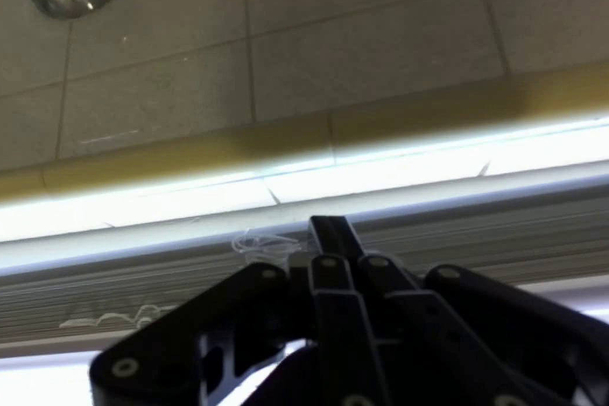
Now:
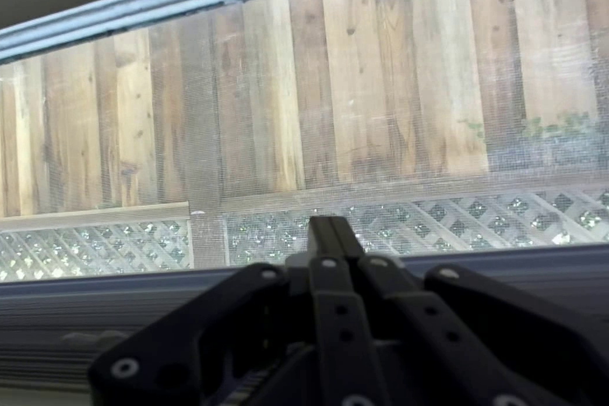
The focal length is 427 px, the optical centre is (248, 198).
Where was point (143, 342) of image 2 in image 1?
on the gripper
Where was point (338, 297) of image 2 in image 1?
on the gripper
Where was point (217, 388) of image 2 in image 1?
on the gripper
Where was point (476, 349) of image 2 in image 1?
on the gripper
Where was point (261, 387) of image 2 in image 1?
on the gripper
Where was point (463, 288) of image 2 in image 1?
on the gripper
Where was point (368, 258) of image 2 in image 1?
on the gripper
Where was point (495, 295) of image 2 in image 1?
on the gripper
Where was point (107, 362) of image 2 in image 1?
on the gripper
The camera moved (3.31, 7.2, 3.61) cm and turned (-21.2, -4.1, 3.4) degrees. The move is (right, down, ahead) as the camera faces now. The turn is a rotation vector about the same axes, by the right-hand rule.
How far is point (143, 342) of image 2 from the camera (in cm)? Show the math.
Same point in image 1: it moves with the camera, so can't triangulate
Depth ≈ 9.3 cm
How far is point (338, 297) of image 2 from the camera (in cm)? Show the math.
Same point in image 1: it moves with the camera, so can't triangulate
Depth ≈ 10.2 cm
